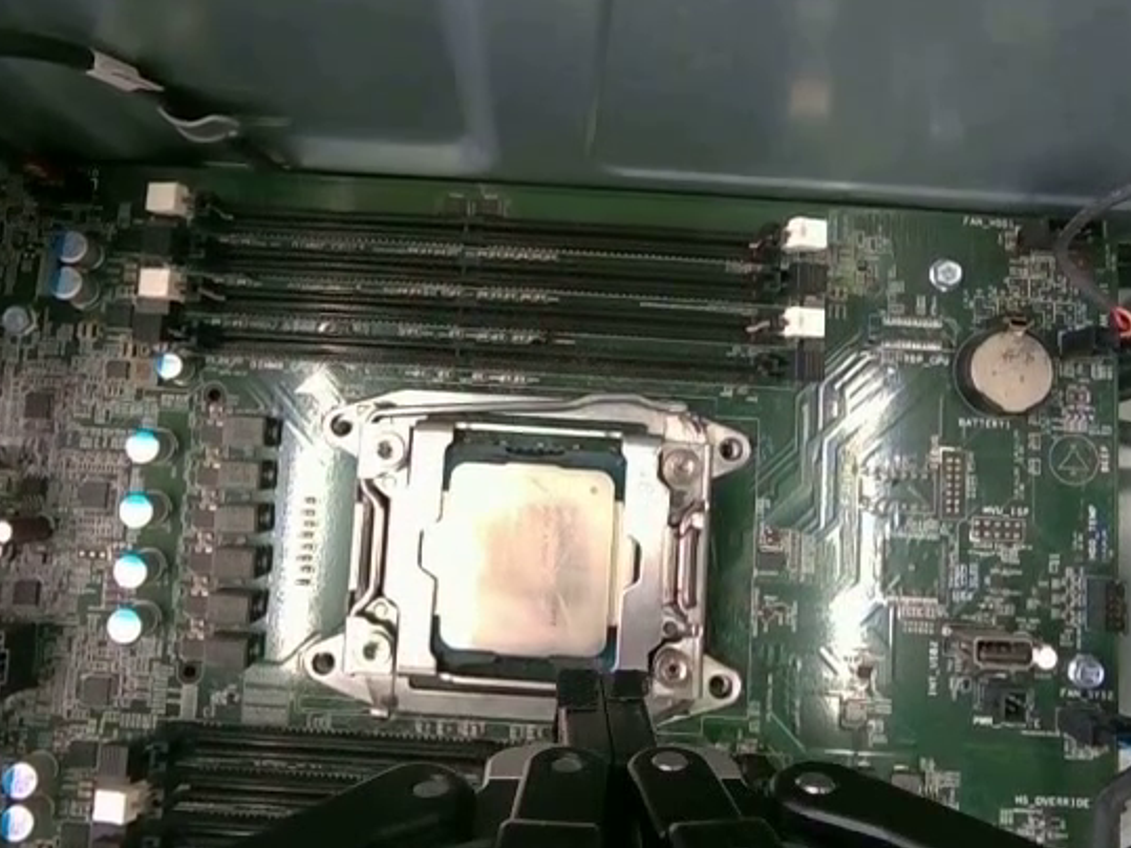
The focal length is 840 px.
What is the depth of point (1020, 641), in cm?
18.7
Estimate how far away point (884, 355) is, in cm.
20.4
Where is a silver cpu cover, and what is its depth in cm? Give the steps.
Location: (536, 530)
Endpoints: (353, 549), (707, 562)
Span in pixels = sqrt((707 - 353)^2 + (562 - 549)^2) = 354 px
True span: about 8.3 cm
Distance from the camera = focal length * true span / span in pixels = 840 * 8.3 / 354 = 19.7 cm
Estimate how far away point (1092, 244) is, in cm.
20.5
